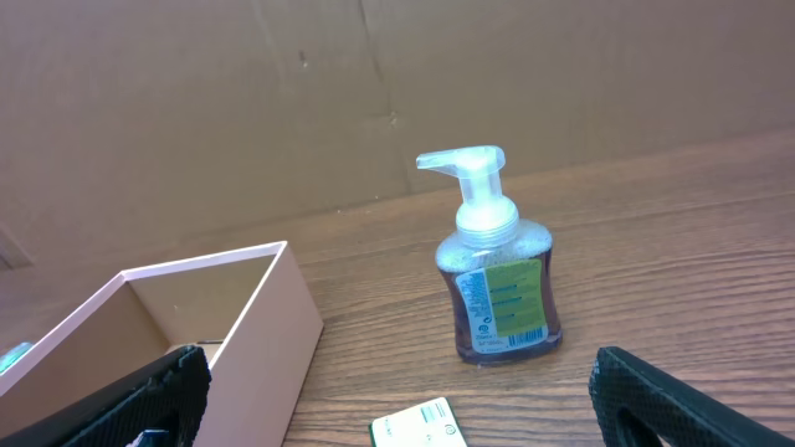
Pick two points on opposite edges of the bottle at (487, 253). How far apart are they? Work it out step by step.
Real size ~ 7.9 cm
Opposite edges: (438, 263), (552, 241)
Size in the image = sqrt((552 - 438)**2 + (263 - 241)**2) = 116 px
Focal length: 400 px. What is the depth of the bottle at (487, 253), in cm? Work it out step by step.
Depth = focal length * real size / size in the image = 400 * 7.9 / 116 = 27.2 cm
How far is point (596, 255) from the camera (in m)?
0.396
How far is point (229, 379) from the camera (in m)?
0.258
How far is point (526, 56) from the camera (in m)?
0.517
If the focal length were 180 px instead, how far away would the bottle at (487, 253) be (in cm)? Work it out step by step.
Depth = focal length * real size / size in the image = 180 * 7.9 / 116 = 12.3 cm
